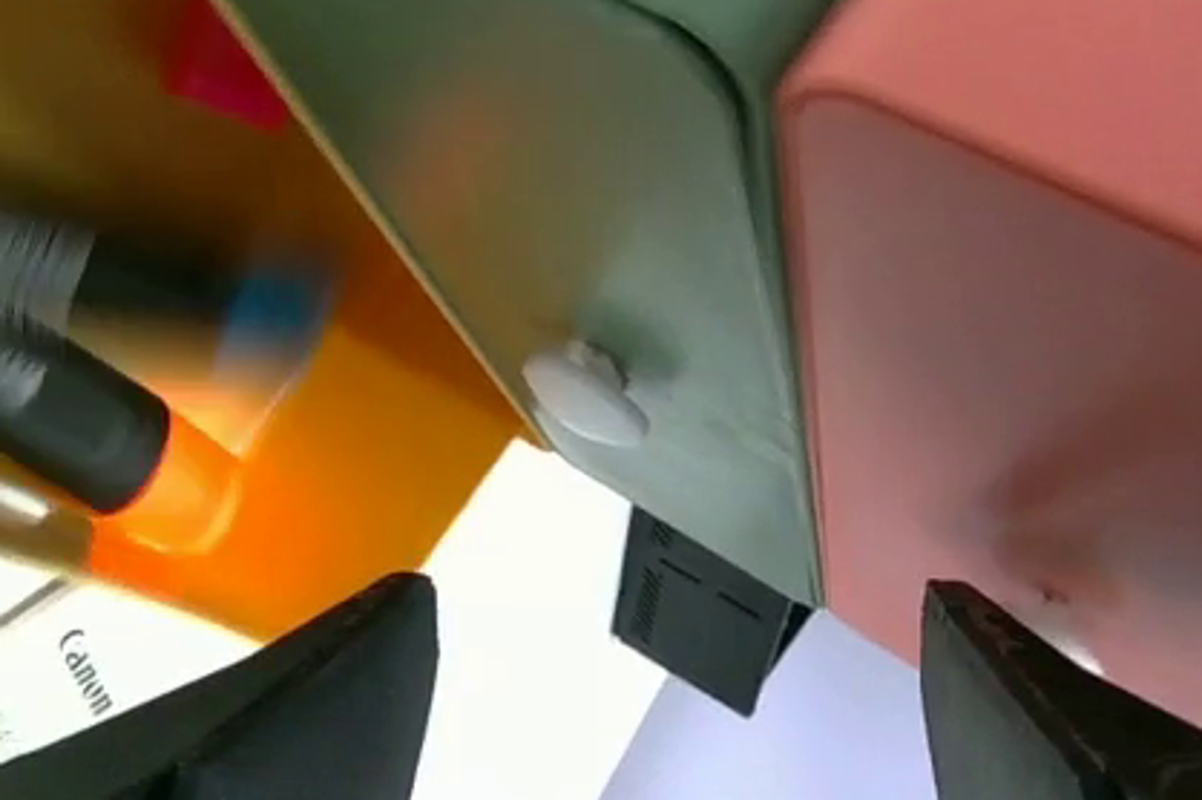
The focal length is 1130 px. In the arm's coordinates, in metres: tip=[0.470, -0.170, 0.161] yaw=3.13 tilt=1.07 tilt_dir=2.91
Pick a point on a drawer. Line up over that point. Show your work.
Drawer: at (1180, 191)
Spot straight below the gripper: (5, 243)
Offset right in the image ≈ 0.011 m
Offset up in the image ≈ 0.085 m
Image right, in the arm's axes = (cos(yaw), sin(yaw)) = (cos(3.13), sin(3.13)) = (-1.000, 0.012)
Image up, in the arm's axes = (-sin(yaw), cos(yaw)) = (-0.012, -1.000)
Move = offset right × image right + offset up × image up = 0.011 × (-1.000, 0.012) + 0.085 × (-0.012, -1.000) = (-0.012, -0.085) m
Target = tip + move = (0.470, -0.170) + (-0.012, -0.085) = (0.458, -0.255) m
Length of the move = √((-0.012)² + (-0.085)²) = 0.086 m
Lined up to begin with (within 0.02 m)? 0.086 ≥ 0.02, so no
